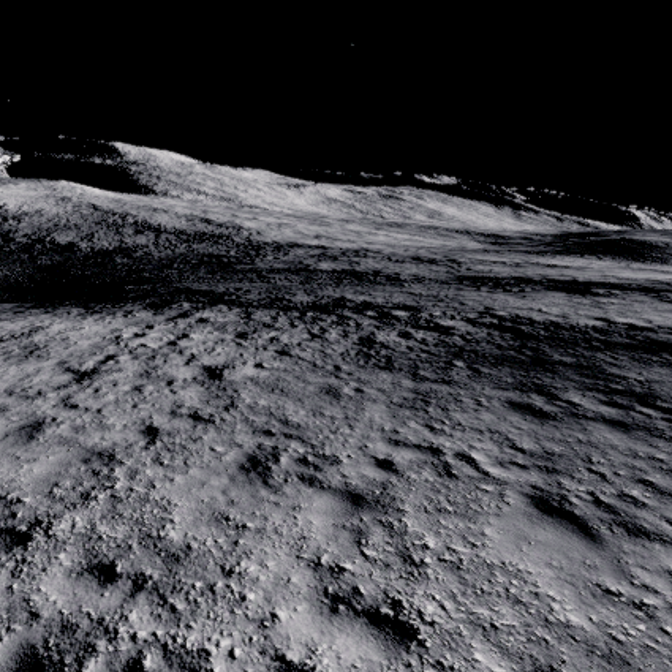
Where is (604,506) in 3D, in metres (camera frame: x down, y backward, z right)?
(2.19, -6.92, 3.51)

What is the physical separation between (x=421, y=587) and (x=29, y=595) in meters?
3.66

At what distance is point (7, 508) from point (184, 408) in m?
4.16

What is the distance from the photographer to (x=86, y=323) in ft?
73.6

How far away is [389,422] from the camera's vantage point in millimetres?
9840

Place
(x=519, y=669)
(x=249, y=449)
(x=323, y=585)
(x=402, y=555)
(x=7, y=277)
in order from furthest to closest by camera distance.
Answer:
(x=7, y=277) → (x=249, y=449) → (x=402, y=555) → (x=323, y=585) → (x=519, y=669)

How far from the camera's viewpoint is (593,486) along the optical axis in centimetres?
748

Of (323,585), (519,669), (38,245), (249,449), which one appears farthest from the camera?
(38,245)

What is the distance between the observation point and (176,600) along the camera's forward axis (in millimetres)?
4907

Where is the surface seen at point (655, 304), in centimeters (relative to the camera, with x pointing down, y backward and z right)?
(-153, -2312, 1453)

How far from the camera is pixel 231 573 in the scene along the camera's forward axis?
17.5 ft

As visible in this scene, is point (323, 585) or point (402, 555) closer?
point (323, 585)

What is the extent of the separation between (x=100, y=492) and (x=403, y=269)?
136 ft

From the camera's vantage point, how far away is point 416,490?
7.21 m

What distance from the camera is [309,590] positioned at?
5.13 metres

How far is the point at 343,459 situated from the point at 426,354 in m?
7.91

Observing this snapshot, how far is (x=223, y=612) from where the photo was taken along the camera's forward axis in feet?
15.7

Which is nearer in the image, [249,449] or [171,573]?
[171,573]

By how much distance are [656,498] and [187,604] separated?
20.1 ft

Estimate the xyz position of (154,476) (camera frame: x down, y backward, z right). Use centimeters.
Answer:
(194, -734, -256)

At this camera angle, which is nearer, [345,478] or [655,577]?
[655,577]

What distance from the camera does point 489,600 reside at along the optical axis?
5126 mm

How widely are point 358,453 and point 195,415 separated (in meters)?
3.48
